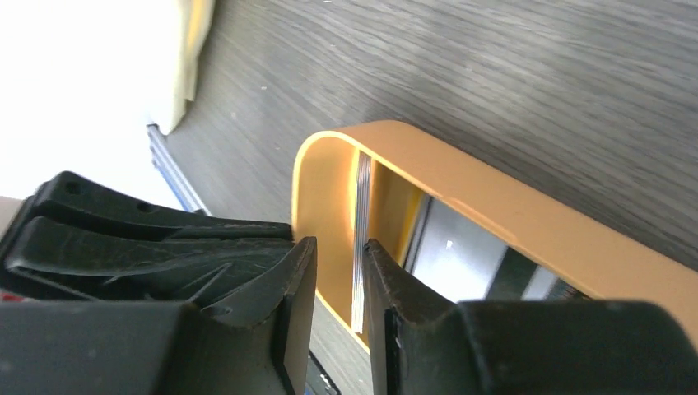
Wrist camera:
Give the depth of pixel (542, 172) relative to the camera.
12.7 cm
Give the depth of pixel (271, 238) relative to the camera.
19.4 cm
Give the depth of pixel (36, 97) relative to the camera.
46.5 cm
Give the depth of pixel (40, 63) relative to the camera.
44.7 cm
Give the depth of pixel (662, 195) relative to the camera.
10.3 cm
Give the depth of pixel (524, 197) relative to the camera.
12.2 cm
